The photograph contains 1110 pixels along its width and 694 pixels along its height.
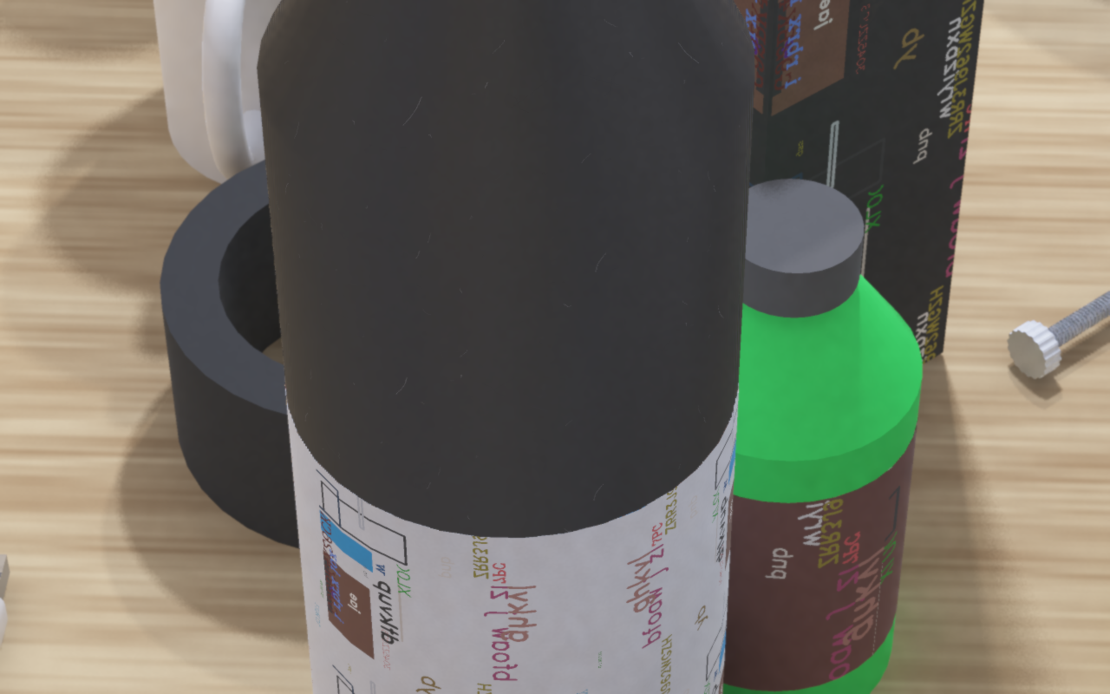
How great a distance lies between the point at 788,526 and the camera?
68.9 cm

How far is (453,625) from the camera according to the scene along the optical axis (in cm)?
59.5

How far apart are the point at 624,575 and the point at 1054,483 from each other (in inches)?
9.25

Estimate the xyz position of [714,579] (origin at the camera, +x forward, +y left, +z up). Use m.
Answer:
(0.622, -0.032, -0.046)

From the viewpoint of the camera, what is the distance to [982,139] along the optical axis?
892 millimetres

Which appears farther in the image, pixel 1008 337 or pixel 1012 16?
pixel 1012 16

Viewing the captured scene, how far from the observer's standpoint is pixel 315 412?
0.579 m

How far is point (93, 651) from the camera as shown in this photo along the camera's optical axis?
75.8 centimetres

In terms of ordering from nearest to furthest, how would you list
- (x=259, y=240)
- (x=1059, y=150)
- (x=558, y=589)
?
(x=558, y=589) → (x=259, y=240) → (x=1059, y=150)

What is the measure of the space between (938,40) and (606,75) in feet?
0.794

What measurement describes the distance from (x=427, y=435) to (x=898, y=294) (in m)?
0.264

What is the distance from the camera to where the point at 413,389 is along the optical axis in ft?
1.815

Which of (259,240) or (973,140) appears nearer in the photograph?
(259,240)

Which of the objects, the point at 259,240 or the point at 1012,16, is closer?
the point at 259,240

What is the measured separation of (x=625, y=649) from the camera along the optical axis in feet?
1.991

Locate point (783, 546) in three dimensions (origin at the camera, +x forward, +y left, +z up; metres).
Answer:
(0.694, -0.051, -0.044)

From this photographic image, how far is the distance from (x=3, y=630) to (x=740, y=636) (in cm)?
18.0

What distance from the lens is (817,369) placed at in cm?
67.1

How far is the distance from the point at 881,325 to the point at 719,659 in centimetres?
8.6

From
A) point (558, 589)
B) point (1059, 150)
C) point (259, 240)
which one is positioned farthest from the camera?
point (1059, 150)

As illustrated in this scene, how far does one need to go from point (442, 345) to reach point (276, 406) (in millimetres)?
213

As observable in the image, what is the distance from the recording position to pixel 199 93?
2.820 ft

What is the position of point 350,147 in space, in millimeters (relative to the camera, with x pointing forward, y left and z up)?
(526, 34, 33)
